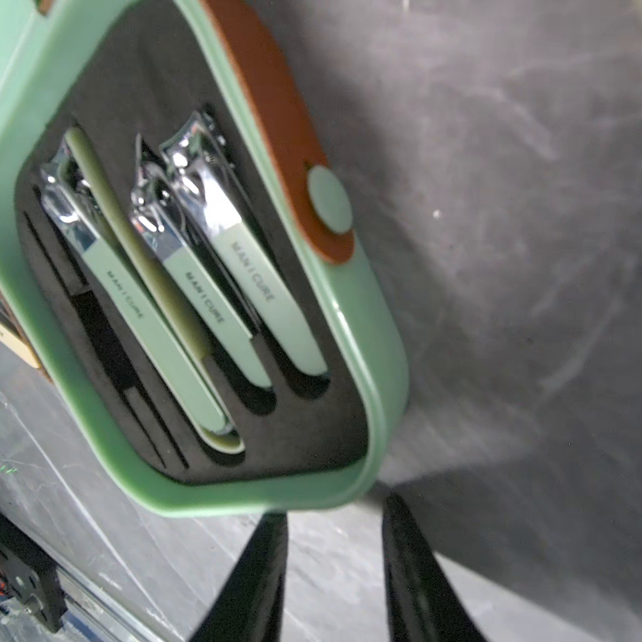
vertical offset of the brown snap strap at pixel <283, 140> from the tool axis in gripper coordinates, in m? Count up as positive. 0.085
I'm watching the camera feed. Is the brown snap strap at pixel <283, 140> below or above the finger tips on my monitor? Above
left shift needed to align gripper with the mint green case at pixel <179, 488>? Yes
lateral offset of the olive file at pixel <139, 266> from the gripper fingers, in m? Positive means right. -0.042
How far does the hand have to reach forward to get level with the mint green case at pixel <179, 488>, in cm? 1.6
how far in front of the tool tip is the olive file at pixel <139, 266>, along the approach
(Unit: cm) 1.9
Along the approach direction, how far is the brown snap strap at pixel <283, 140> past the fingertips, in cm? 0.7
